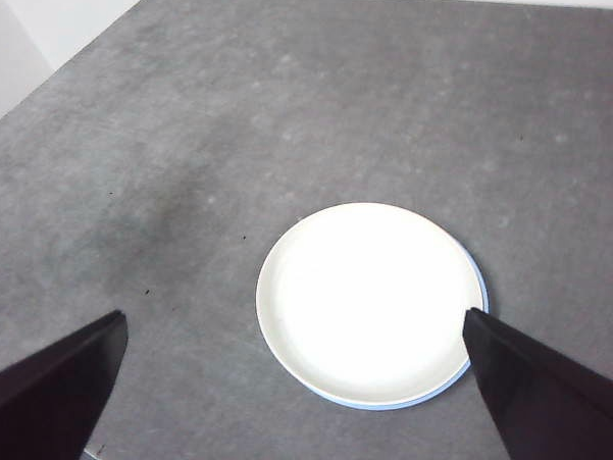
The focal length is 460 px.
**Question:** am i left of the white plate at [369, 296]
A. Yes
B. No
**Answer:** A

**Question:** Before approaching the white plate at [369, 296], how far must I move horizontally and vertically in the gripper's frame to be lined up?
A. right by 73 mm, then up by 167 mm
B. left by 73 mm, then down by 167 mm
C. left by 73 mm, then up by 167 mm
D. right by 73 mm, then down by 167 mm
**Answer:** D

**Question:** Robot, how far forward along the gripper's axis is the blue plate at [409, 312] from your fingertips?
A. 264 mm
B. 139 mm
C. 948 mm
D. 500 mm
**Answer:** A

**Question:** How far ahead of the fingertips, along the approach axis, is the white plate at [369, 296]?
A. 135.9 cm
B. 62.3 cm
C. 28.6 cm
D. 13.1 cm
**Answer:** C

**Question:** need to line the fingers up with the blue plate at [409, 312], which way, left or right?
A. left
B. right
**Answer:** B

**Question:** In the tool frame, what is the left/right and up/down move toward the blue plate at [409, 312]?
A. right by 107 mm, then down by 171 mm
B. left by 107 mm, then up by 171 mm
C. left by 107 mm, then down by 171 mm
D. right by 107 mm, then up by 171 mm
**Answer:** A

